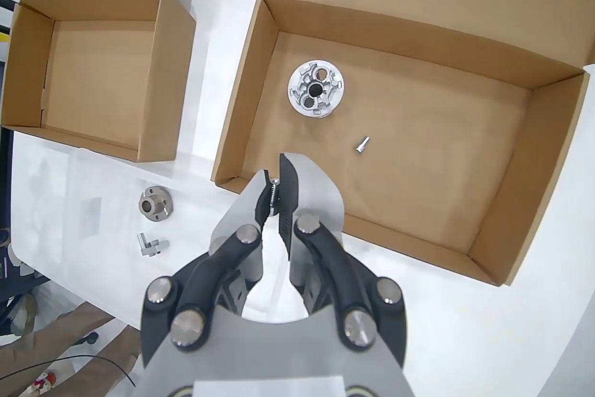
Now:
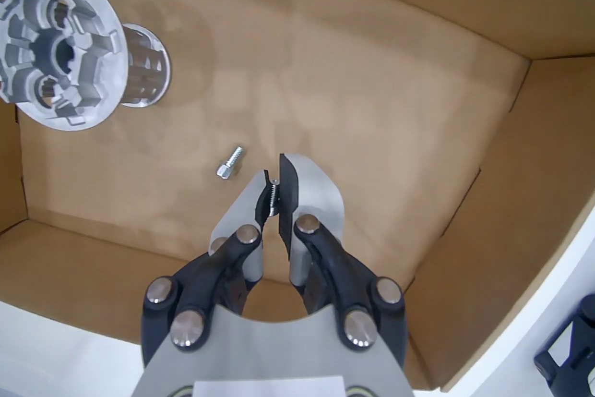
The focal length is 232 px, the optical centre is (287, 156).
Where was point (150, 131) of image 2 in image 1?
[319, 127]
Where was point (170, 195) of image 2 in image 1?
[323, 163]
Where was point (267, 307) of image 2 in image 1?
[379, 231]
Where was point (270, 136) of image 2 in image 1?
[383, 131]
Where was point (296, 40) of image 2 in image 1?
[398, 83]
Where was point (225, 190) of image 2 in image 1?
[355, 161]
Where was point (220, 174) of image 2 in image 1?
[357, 147]
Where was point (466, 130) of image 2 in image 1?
[498, 128]
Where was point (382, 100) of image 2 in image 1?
[445, 112]
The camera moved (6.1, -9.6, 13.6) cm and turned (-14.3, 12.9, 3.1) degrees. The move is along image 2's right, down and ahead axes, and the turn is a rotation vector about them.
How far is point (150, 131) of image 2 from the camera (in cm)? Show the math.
In image 1: (319, 127)
Lens distortion: small
With the camera's turn undone = (319, 127) rotated by (14.3, -12.9, -3.1) degrees = (263, 65)
Disparity in x = 263 - 150 = 113 px
Pixels from centre = 263 - 287 = -24 px
Depth = (focal length * move right - pixels from centre * move ahead) / disparity = (232 * 6.1 - (-24) * 13.6) / 113 = (1415.2 - (-326.4)) / 113 = 1741.6 / 113 = 15.4 cm
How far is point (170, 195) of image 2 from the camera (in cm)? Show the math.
In image 1: (323, 163)
Lens distortion: small
With the camera's turn undone = (323, 163) rotated by (14.3, -12.9, -3.1) degrees = (269, 104)
Disparity in x = 269 - 170 = 99 px
Pixels from centre = 269 - 287 = -18 px
Depth = (focal length * move right - pixels from centre * move ahead) / disparity = (232 * 6.1 - (-18) * 13.6) / 99 = (1415.2 - (-244.8)) / 99 = 1660 / 99 = 16.8 cm
